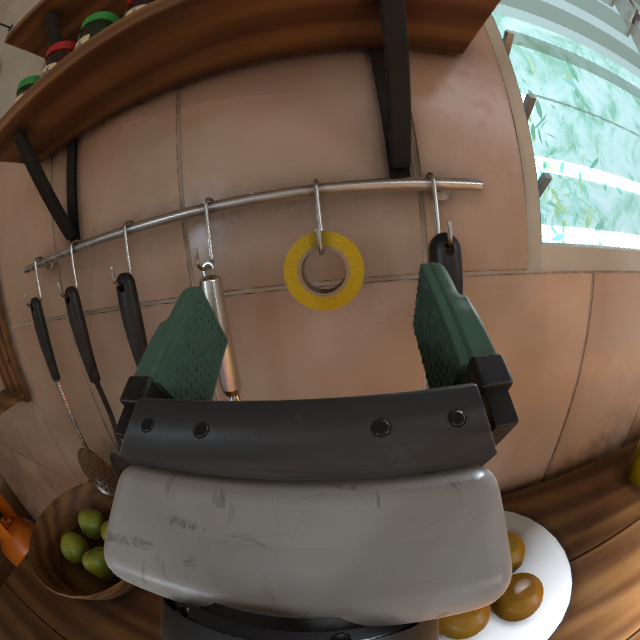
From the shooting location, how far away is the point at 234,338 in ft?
1.031

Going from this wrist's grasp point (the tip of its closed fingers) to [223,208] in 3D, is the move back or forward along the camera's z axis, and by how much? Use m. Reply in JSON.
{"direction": "forward", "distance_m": 0.107}

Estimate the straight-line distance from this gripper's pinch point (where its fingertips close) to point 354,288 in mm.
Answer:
97

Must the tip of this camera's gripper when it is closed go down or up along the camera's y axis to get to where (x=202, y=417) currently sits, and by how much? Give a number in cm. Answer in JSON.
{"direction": "down", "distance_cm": 3.1}

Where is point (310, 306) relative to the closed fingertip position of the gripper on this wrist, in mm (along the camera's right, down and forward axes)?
(-4, -4, 97)

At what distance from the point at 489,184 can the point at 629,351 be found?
38.1cm

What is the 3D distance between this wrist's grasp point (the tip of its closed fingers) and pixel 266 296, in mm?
176

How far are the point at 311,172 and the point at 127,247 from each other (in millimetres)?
203

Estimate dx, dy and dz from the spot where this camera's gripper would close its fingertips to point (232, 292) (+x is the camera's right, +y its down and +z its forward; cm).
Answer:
(-9.0, -2.3, 17.0)

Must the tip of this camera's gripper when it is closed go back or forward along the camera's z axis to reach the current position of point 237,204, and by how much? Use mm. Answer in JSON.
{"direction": "forward", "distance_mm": 104}

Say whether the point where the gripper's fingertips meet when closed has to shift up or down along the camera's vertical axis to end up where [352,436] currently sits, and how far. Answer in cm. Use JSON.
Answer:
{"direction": "down", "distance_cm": 3.2}

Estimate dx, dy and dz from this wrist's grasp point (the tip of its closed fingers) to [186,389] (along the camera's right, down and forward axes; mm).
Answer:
(-48, 33, -29)

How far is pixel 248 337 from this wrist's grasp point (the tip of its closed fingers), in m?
0.198

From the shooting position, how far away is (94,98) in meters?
0.186

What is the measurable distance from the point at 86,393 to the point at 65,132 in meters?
0.404

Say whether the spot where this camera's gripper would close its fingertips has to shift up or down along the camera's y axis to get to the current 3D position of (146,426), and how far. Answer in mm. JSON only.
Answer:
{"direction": "down", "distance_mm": 35}

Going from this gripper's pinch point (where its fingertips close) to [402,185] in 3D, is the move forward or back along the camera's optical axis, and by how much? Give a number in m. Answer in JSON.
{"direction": "forward", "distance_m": 0.090}

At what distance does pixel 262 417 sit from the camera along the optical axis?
0.215ft

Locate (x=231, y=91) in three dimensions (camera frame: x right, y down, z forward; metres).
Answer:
(-0.096, -0.248, 0.237)

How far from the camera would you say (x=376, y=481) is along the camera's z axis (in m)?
0.053
